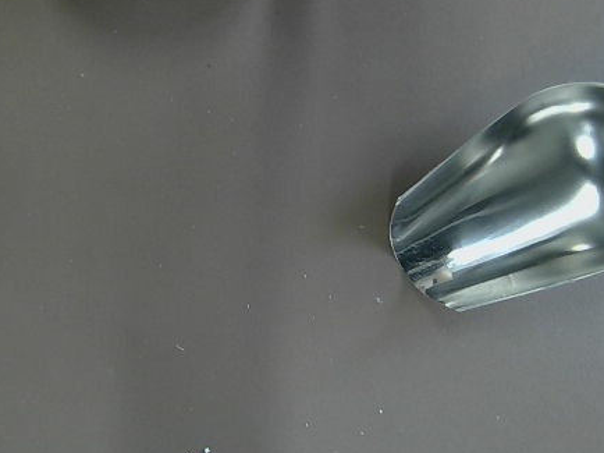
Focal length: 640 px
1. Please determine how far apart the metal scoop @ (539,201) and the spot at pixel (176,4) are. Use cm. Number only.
24
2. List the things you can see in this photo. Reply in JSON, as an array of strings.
["shiny metal scoop", "grey surface", "small pale specks", "dark blurry shape at the top edge"]
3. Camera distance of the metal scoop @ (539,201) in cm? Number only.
35
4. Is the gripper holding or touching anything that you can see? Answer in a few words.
No grip or contact can be seen.
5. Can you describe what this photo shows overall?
A shiny metal scoop comes in from the right side of the photo, with its open end pointing left over a plain grey surface. The surface has small pale specks scattered across it. A dark, blurry shape shows at the top left edge.
